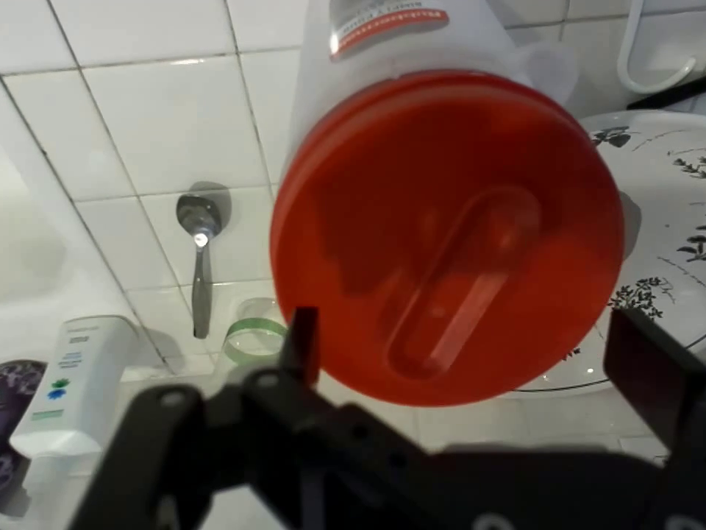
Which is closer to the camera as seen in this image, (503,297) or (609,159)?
(503,297)

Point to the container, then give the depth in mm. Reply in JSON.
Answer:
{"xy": [407, 59], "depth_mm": 175}

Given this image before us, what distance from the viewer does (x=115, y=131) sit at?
0.417m

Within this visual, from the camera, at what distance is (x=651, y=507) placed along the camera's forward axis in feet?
0.236

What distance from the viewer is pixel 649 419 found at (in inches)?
5.34

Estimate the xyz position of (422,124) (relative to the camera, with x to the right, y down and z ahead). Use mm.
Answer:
(19, -39, 150)

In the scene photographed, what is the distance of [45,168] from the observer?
441 mm

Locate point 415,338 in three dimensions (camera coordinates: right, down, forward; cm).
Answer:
(2.1, 2.4, 17.8)

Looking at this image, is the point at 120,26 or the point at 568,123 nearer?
the point at 568,123

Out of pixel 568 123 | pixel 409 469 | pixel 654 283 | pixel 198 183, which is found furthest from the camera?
pixel 654 283

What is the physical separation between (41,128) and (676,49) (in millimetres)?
467

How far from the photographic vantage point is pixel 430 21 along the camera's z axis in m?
0.199

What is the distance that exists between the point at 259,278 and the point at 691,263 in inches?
15.69

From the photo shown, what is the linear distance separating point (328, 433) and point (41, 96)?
407 millimetres

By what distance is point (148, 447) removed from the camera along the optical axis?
0.309ft

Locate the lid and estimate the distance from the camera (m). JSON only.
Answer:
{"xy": [362, 258], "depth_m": 0.170}

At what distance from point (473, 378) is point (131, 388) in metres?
0.542

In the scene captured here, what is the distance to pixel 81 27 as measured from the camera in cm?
36.2

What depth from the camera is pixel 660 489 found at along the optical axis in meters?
0.075
